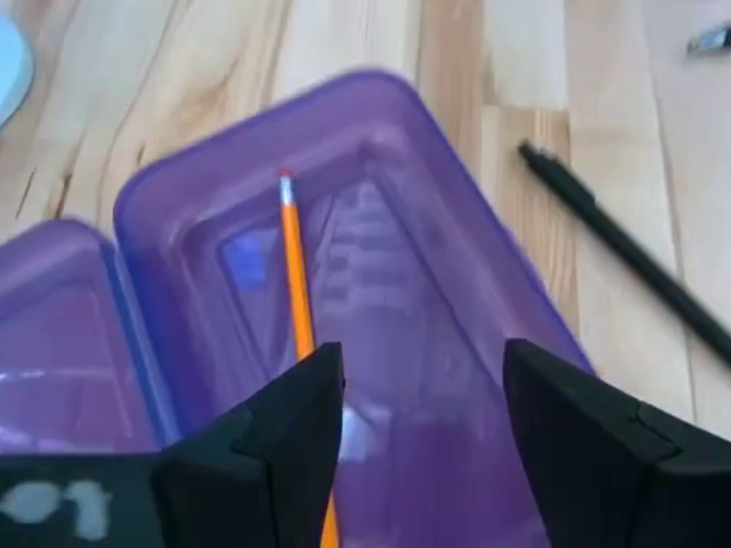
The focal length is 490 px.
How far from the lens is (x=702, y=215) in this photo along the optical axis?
0.725ft

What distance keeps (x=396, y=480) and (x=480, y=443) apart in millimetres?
36

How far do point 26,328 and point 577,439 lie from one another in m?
0.247

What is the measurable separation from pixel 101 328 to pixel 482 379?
172 millimetres

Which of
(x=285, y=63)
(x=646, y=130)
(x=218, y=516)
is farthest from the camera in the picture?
(x=285, y=63)

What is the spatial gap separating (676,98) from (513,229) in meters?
0.114

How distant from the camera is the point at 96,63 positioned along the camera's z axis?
0.291m

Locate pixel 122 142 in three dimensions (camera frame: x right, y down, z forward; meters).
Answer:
(-0.130, -0.071, 0.269)

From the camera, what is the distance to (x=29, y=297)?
23.2 cm

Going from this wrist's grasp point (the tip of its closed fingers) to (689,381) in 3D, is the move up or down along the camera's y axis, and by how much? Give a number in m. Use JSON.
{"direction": "down", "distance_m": 0.024}

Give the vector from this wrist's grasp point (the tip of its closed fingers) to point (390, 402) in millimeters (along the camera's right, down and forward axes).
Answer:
(-4, 33, 95)

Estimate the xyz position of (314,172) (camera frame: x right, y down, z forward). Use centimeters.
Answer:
(-2.5, -5.0, 24.5)

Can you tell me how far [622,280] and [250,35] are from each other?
240mm

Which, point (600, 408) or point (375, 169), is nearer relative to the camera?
point (600, 408)

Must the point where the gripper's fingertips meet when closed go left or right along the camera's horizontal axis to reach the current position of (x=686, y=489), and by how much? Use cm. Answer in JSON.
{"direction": "right", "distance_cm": 2.0}

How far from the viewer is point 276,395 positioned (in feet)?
0.256

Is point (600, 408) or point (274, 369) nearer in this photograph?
point (600, 408)

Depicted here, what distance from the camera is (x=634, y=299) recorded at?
0.211 meters

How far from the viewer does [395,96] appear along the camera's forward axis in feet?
0.715

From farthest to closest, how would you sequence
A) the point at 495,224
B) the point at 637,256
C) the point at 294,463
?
the point at 637,256 → the point at 495,224 → the point at 294,463

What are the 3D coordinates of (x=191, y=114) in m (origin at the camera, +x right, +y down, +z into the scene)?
(-0.094, -0.086, 0.270)

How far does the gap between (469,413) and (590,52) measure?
20.2 cm

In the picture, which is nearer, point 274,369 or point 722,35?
point 274,369

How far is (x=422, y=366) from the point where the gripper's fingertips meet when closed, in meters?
0.102

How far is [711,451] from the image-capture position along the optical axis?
5.9cm

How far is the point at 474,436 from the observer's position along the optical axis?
196mm

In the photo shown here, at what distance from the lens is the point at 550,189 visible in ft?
0.766
